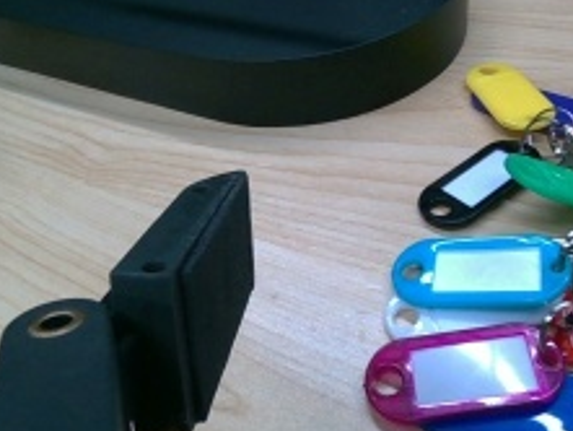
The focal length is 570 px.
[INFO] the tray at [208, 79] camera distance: 216 mm
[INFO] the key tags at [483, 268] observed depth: 145 mm
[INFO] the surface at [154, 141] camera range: 230 mm
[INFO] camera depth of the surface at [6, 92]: 274 mm
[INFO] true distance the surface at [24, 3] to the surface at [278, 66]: 210 mm
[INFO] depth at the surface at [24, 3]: 338 mm
